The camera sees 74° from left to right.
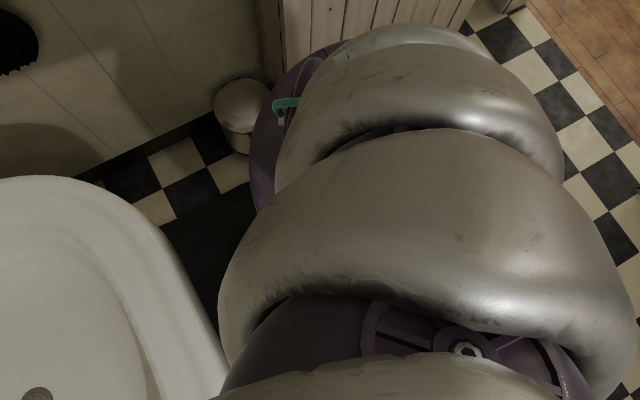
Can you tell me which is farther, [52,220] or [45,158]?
[45,158]

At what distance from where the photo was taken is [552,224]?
87mm

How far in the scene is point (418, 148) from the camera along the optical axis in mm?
102

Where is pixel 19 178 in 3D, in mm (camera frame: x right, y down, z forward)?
(-475, -34, 669)

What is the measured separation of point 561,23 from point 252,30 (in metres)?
1.385

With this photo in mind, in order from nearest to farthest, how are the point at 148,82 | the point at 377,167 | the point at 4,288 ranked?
the point at 377,167
the point at 4,288
the point at 148,82

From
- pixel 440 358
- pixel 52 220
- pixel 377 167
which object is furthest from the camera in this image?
pixel 52 220

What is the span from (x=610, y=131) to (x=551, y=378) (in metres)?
1.996

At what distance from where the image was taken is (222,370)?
0.614 meters

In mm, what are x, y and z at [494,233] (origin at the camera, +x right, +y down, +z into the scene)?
(32, 6, 79)

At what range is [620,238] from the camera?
5.181 ft

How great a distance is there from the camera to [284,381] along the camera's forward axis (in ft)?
0.202

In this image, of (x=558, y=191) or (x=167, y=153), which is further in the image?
(x=167, y=153)

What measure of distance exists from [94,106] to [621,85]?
197.8 cm

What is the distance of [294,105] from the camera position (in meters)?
0.288

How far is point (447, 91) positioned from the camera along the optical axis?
0.124m

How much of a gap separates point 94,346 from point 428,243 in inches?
32.46

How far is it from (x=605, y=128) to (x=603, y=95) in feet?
0.488

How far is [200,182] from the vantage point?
1.570 meters

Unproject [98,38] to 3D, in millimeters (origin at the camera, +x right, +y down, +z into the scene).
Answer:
(-523, -382, 1000)

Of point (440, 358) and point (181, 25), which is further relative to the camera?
point (181, 25)

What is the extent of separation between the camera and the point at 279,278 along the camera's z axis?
9.2 centimetres

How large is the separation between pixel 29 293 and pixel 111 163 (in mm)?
834
